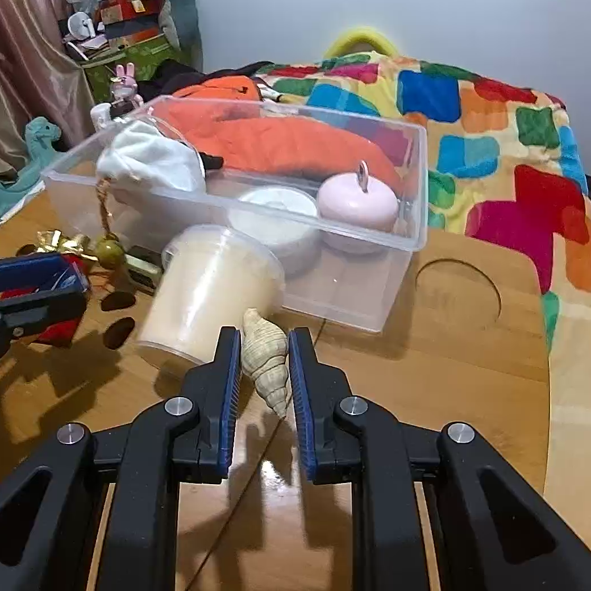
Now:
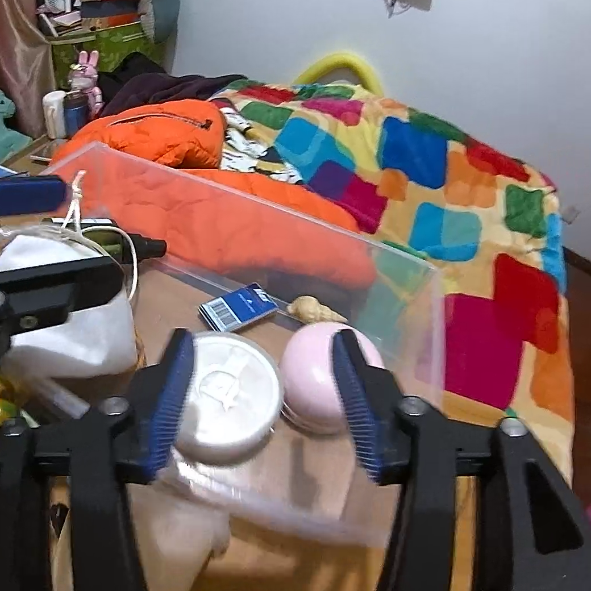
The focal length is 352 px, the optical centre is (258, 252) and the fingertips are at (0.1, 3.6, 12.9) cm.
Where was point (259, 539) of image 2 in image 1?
[317, 331]
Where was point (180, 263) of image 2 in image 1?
[237, 172]
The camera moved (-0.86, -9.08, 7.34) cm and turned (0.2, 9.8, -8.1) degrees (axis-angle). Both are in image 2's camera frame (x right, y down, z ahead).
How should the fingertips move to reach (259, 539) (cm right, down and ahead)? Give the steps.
Match in image 1: (317, 331)
Lens distortion: too large to triangulate
Estimated depth ≈ 13.0 cm
Right of the camera ≈ 0.0 cm
Down from the camera ≈ 14.1 cm
Offset = (right, down, depth) − fingertips = (0.0, 14.1, 13.0) − (0.1, 3.6, 12.9) = (-0.1, 10.5, 0.1) cm
If I closed now, would that point be between the fingertips? no
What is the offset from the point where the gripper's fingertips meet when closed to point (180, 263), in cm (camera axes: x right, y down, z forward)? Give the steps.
Match in image 1: (237, 172)
Lens distortion: small
Corrected for the turn = (237, 172) rotated by (-0.2, -9.8, 8.1) degrees = (187, 165)
Disparity in y = 165 − 263 = -98 px
Pixels from centre = 165 − 252 = -87 px
Depth = (focal length × move down − pixels from centre × move ahead) ÷ disparity = (352 × (-9.08) − (-87) × 7.34) ÷ (-98) = (-3196.16 − (-638.58)) ÷ (-98) = -2557.58 ÷ (-98) = 26.1 cm
Right of the camera = (x − centre x) × depth ÷ focal length = (180 − 258) × 26.1 ÷ 352 = -5.8 cm
Down from the camera = (y − centre y) × depth ÷ focal length = (263 − 252) × 26.1 ÷ 352 = 0.8 cm
Offset = (right, down, depth) − fingertips = (-5.8, 0.8, 26.1) − (0.1, 3.6, 12.9) = (-5.9, -2.8, 13.2) cm
If I closed now, would that point be between the fingertips? no
